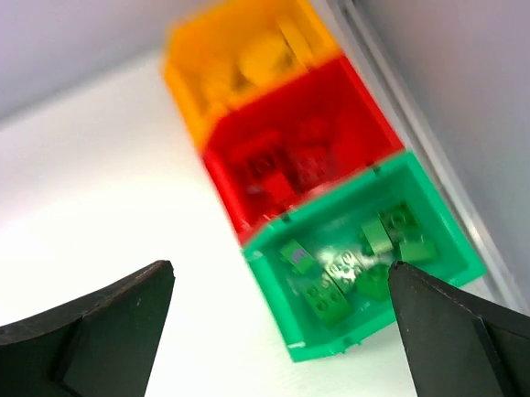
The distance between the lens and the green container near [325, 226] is thirty-seven centimetres.
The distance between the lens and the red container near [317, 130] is thirty-nine centimetres.
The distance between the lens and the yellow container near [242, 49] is forty-two centimetres.
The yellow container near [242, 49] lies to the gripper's left.
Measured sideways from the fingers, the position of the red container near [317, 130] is four centimetres right.
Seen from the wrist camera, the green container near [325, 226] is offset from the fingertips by five centimetres right.
